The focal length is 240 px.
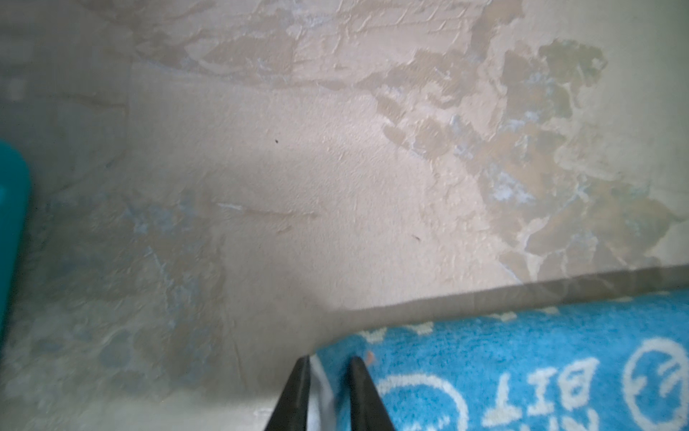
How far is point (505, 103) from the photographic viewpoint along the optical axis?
0.399 ft

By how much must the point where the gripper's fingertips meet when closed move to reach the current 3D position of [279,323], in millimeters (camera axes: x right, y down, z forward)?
(-22, -4, 12)

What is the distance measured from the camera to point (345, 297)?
109 millimetres

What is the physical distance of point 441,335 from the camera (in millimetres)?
102

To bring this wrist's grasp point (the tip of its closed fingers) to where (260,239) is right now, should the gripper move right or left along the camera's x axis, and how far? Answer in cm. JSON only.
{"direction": "left", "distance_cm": 3.1}

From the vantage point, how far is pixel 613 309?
10.9cm

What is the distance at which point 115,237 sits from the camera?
10.3 centimetres

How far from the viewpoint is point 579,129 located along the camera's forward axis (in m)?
0.12

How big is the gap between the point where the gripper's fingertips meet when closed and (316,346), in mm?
15

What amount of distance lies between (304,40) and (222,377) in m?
0.15

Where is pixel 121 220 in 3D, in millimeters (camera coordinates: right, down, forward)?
(-90, 5, 104)

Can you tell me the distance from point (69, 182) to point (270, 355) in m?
0.11

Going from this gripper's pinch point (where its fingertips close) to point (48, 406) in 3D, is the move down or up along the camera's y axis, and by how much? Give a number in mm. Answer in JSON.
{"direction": "down", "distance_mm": 24}

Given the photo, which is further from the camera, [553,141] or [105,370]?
[553,141]

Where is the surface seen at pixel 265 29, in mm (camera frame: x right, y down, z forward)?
(-31, -79, 114)

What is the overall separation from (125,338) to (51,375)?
1.20 inches

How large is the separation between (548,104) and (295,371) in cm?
16.5

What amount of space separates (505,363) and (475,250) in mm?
44

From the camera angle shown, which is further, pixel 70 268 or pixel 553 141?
pixel 553 141

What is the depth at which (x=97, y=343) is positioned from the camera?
10.0cm

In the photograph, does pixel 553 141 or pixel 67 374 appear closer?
pixel 67 374

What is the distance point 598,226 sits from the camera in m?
0.12

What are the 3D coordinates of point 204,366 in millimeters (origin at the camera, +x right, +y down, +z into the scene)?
(-54, 63, 102)

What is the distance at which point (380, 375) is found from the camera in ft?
0.32

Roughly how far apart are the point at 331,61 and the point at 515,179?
0.347 feet
